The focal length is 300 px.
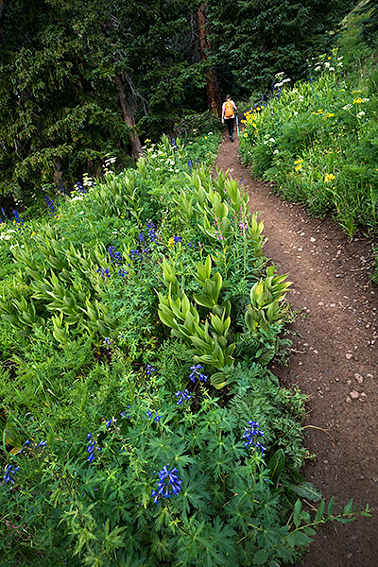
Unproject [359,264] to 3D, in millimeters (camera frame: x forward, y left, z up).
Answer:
(3602, -2043, 232)

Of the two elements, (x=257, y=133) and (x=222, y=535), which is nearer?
(x=222, y=535)

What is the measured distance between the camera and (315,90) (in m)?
6.84

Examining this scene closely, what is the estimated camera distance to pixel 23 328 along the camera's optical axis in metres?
3.61

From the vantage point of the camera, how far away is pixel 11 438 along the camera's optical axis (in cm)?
250

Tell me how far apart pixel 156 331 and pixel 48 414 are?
1.23 metres

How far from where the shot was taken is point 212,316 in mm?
2604

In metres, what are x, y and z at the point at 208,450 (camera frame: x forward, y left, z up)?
(1.77, -0.11, -0.98)

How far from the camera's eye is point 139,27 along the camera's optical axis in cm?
1014

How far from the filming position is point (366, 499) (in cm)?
198

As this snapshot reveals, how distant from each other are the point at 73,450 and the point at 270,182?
5.78m

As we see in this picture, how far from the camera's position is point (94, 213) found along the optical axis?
16.4 feet

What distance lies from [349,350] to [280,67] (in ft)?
33.8

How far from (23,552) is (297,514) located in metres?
1.56

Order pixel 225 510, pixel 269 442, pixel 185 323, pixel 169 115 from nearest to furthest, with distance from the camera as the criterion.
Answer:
pixel 225 510 < pixel 269 442 < pixel 185 323 < pixel 169 115

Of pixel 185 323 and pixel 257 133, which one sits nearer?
pixel 185 323

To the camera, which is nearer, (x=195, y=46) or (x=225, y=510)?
(x=225, y=510)

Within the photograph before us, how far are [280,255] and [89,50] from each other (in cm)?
965

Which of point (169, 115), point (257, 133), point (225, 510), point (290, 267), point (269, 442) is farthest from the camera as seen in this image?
point (169, 115)

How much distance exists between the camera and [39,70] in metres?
8.55

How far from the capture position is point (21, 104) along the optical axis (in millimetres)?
9266

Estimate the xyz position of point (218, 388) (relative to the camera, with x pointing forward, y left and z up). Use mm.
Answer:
(2445, -242, -857)

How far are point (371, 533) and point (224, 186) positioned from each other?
4.11 meters
